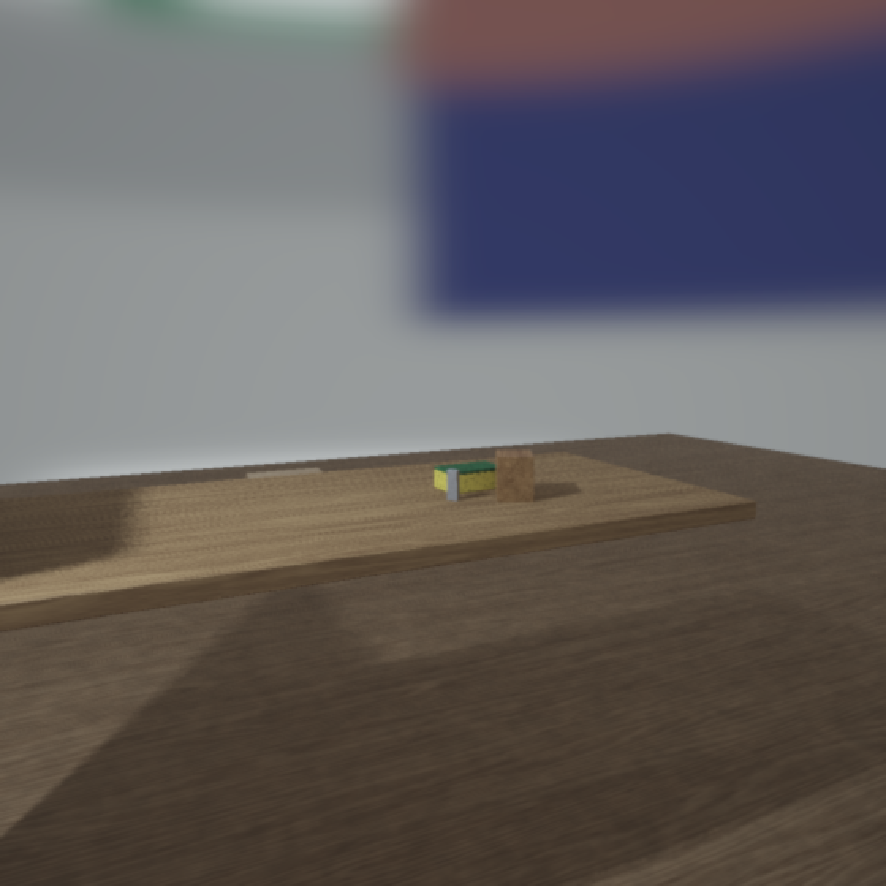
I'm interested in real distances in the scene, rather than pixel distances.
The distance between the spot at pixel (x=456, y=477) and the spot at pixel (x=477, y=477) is 8 cm.
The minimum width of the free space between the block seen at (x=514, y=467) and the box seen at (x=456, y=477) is 6 cm.
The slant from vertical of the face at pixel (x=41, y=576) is 90°.
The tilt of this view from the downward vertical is 82°.
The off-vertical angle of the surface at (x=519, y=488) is 0°.
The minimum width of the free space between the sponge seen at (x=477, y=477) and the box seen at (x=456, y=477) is 3 cm.
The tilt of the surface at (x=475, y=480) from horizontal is 89°.
